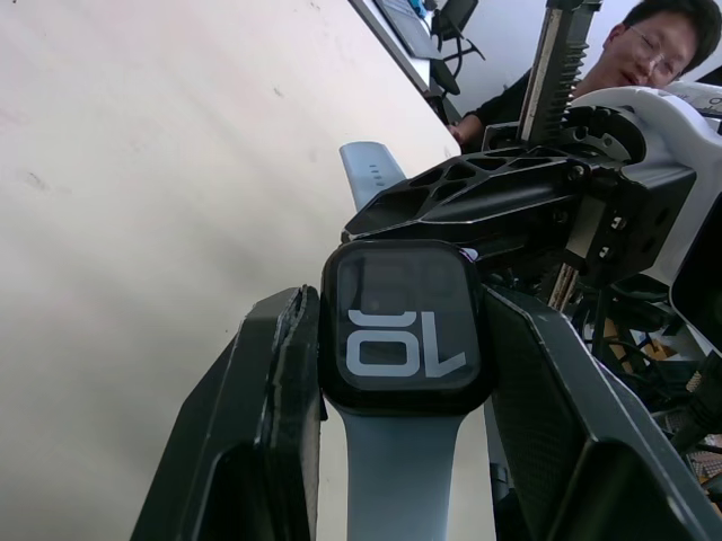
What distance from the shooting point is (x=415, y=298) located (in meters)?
0.09

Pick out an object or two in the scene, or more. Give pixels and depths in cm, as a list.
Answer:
- person [667,45]: 89.1 cm

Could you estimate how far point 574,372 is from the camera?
0.06 meters

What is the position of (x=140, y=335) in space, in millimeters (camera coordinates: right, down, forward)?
(-74, 22, 149)

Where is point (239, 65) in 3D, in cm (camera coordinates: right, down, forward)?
(-7.3, -12.3, 26.7)

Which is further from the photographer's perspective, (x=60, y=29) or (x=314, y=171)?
(x=314, y=171)

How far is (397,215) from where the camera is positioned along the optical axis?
4.32 inches

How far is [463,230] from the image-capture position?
108 mm

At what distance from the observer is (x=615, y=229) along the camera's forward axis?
118 mm

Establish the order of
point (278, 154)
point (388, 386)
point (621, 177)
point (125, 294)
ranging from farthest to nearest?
point (278, 154) > point (125, 294) > point (621, 177) > point (388, 386)

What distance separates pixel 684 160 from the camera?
0.13 metres

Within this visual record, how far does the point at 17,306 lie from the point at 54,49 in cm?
11.1

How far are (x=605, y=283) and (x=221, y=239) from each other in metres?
0.15

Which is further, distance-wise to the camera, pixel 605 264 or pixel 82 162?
pixel 82 162

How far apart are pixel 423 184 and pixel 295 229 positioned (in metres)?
0.13

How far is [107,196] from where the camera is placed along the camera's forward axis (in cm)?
16.2

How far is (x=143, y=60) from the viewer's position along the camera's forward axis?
0.681ft

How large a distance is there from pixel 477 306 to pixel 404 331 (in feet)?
0.05
